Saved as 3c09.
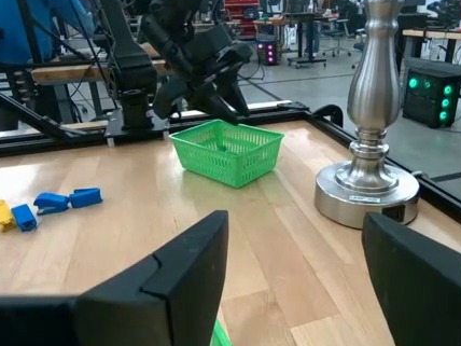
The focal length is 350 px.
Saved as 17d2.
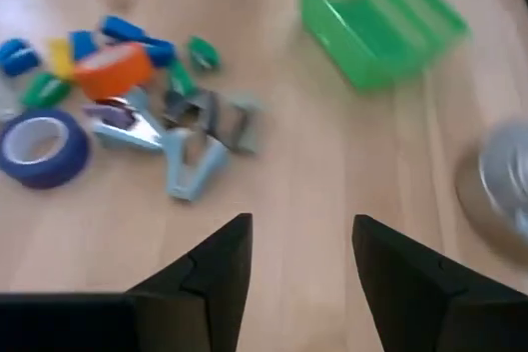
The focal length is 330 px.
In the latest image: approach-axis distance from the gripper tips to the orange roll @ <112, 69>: 17.4 centimetres
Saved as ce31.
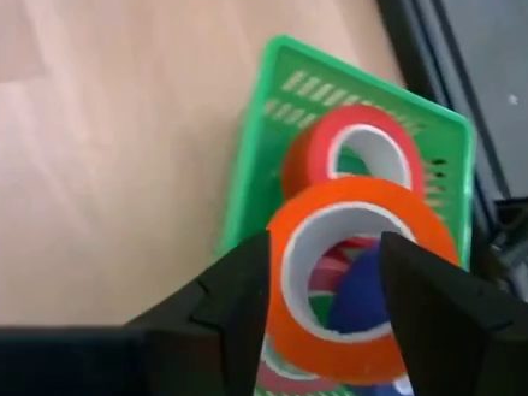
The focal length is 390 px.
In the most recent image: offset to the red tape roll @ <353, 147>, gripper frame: Right: 1.5 centimetres; up: 1.2 centimetres; forward: 6.8 centimetres
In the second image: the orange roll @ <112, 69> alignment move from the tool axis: Left: 14.1 centimetres; up: 4.5 centimetres
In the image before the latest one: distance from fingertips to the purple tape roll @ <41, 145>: 25.9 centimetres
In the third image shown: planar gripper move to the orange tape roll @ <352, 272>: Right: 0.9 centimetres; down: 1.9 centimetres
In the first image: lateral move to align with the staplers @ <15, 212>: Left: 31.6 centimetres
